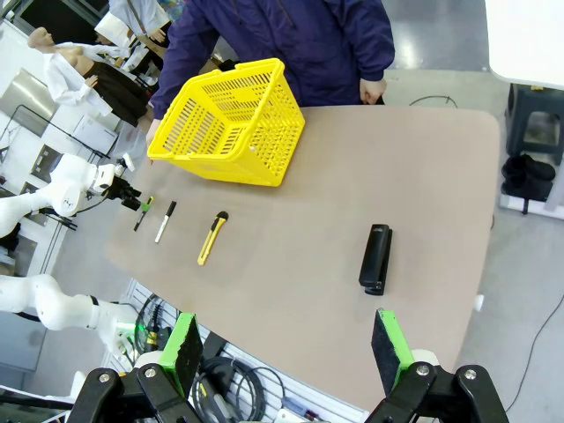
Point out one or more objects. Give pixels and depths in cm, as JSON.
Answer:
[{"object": "table", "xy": [308, 176], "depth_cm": 70.0}]

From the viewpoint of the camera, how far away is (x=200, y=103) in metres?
0.84

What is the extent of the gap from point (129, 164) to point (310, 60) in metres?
0.61

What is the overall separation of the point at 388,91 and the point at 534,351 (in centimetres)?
165.6

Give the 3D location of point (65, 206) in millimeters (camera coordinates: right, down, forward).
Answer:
(-608, -38, 751)

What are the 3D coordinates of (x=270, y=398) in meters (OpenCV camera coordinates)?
(-0.031, 0.433, 0.692)

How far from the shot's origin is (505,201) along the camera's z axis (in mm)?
1211

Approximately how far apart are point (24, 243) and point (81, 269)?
1232mm

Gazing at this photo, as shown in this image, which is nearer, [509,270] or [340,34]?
[340,34]

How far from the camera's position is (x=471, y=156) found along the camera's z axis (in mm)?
517

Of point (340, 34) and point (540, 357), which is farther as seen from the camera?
point (540, 357)

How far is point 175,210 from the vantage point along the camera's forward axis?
3.023 feet

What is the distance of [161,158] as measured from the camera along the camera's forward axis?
2.357 feet

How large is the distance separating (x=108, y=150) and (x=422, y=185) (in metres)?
4.33

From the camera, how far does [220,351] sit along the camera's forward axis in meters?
0.81

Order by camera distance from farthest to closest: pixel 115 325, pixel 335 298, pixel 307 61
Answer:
pixel 115 325
pixel 307 61
pixel 335 298

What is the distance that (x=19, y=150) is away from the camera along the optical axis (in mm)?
3032

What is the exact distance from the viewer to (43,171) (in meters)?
3.37
